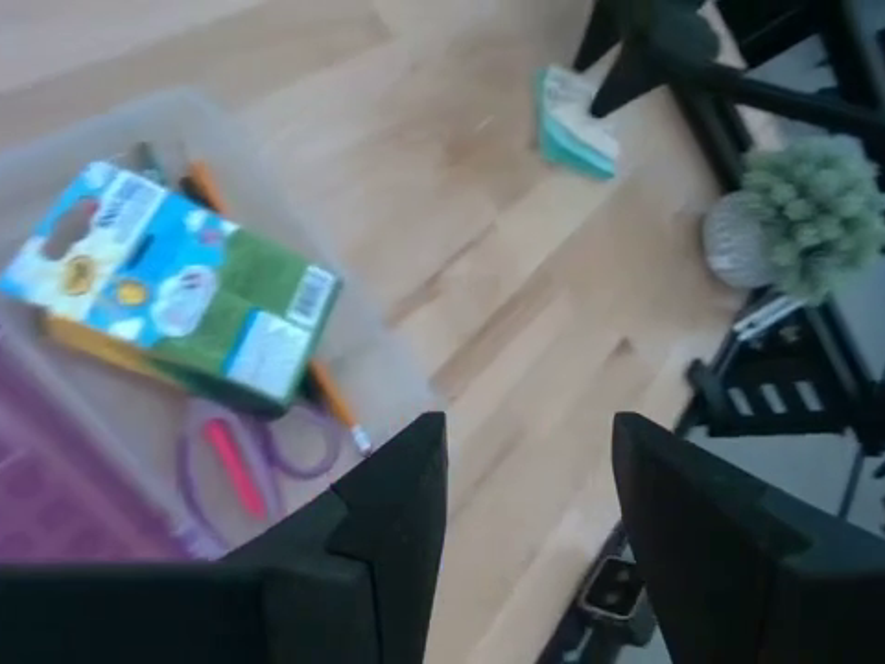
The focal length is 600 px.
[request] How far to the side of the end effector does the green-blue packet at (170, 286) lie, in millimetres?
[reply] left 137
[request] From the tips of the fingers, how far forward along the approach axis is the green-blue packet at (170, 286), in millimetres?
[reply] 140
